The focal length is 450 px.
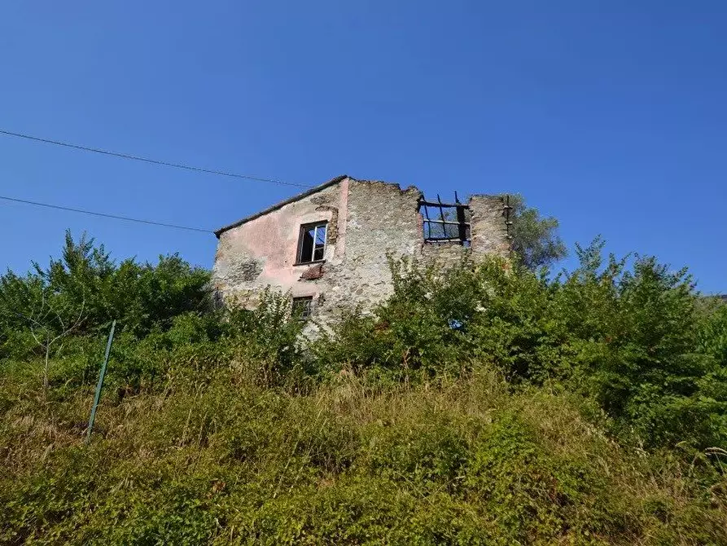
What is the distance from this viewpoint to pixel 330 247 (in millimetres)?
13867

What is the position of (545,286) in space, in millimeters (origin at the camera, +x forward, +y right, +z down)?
(9281, 3763, 278)

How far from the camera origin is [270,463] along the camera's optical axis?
5035mm

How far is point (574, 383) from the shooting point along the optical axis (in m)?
6.62

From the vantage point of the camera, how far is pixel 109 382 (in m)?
7.75

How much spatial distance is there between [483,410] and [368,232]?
832 centimetres

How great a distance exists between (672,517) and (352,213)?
11198 mm

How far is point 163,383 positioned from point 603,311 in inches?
285

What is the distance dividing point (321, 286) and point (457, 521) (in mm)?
9835

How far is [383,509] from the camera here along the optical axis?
415cm

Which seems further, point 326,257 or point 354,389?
point 326,257

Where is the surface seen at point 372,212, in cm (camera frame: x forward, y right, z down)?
(1393, 28, -189)

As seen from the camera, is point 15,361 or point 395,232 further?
point 395,232

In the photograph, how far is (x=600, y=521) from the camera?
409 centimetres

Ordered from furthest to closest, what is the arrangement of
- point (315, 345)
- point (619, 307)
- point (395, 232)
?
point (395, 232) → point (315, 345) → point (619, 307)

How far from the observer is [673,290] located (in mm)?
6855

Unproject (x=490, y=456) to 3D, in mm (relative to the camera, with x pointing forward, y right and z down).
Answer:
(4730, 1342, 1939)

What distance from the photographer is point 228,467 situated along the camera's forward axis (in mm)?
5008

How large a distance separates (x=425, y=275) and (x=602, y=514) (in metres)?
7.41

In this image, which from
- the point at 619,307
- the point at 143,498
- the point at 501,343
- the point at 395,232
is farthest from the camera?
the point at 395,232

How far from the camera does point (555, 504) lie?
4.23 metres

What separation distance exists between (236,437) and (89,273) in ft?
31.4

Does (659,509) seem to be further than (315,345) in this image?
No
